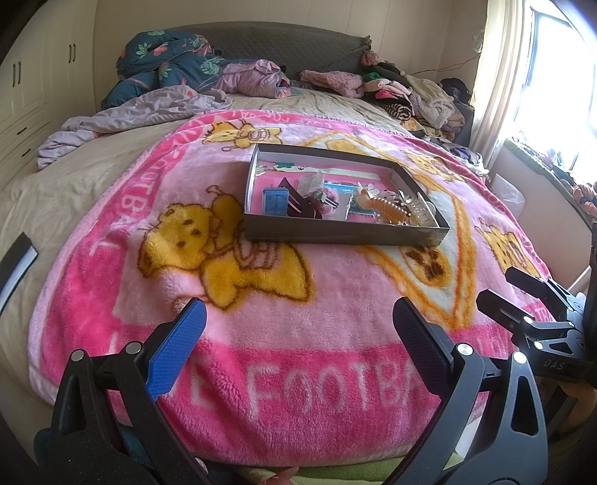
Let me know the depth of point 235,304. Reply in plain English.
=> It's roughly 21 cm from the lens.
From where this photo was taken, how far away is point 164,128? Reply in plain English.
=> It's about 61 cm away.
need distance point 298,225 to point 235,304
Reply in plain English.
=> Approximately 11 cm.
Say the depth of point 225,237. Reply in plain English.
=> Depth: 27 cm.
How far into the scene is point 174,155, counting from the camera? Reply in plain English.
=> It's roughly 41 cm from the lens.
